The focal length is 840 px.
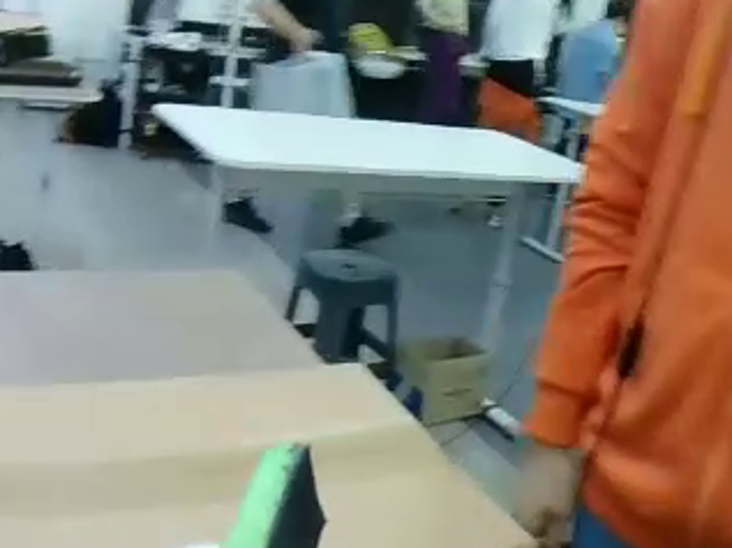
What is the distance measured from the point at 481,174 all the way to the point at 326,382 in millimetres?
1454

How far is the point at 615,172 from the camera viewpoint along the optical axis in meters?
0.654

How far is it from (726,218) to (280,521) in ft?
1.632

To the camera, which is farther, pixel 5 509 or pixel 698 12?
pixel 698 12

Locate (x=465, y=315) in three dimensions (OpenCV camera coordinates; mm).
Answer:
(391, 167, 3310)

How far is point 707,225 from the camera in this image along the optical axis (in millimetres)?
555

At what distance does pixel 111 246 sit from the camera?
125.26 inches

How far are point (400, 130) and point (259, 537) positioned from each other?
2.270 meters

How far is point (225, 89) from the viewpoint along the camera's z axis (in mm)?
4571

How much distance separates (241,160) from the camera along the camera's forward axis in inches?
67.21

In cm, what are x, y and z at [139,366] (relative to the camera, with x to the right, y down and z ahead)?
(-22.7, 9.3, 81.7)

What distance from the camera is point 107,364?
2.650ft

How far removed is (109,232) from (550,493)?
2.937m

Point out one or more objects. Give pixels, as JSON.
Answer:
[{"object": "box", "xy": [199, 530]}]

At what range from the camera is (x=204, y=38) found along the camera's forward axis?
449.8 cm

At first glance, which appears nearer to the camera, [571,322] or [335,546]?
[335,546]

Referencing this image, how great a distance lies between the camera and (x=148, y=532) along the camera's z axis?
44.2 cm
